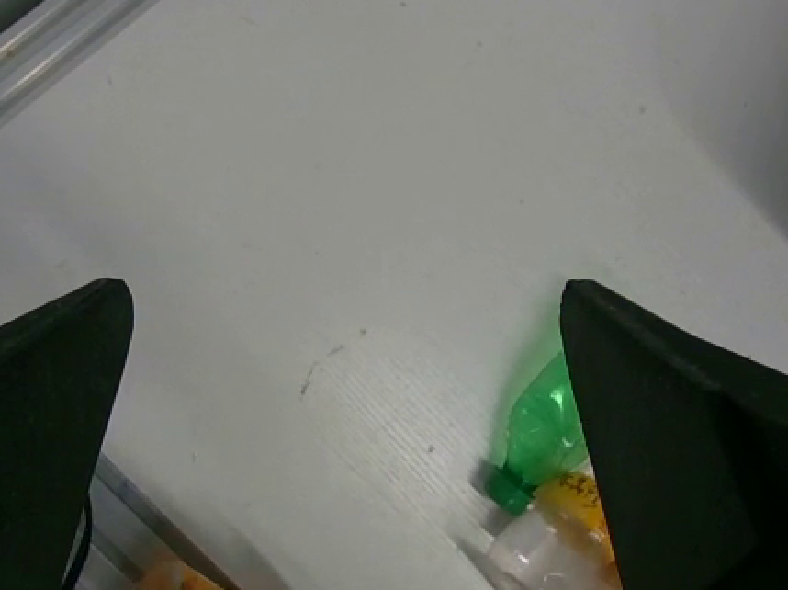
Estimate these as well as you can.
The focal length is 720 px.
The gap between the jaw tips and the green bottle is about 0.360m.
